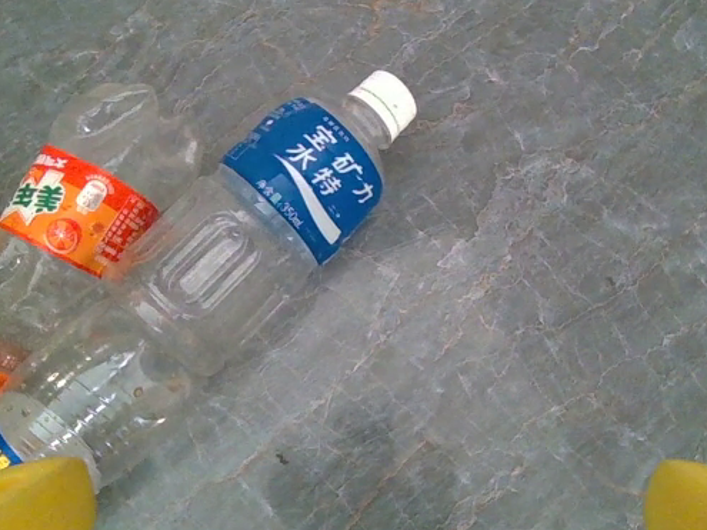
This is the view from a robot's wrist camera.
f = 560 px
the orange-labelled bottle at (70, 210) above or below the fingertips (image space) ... above
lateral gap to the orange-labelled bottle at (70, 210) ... 125 mm to the left
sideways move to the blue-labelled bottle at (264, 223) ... 43 mm to the left
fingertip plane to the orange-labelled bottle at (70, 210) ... 152 mm
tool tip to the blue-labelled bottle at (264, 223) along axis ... 149 mm
